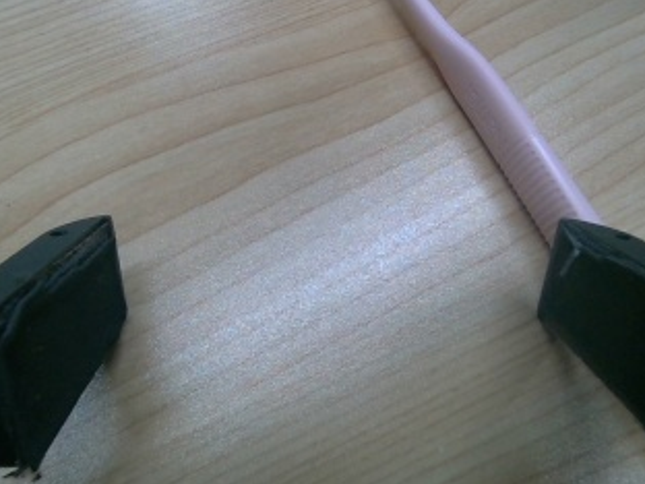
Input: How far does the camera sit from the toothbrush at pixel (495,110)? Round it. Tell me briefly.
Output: Depth: 12 cm.
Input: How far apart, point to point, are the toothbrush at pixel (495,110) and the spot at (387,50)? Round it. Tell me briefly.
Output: Around 4 cm, point to point.
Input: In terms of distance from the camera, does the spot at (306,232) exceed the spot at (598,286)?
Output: yes
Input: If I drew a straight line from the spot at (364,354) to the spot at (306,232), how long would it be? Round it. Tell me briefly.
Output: Approximately 3 cm.
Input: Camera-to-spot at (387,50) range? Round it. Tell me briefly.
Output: 13 cm from the camera.
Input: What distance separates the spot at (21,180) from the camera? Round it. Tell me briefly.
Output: 11 cm.
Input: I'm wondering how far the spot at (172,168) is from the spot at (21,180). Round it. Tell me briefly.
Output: 4 cm
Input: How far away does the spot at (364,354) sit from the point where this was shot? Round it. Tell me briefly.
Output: Roughly 10 cm.
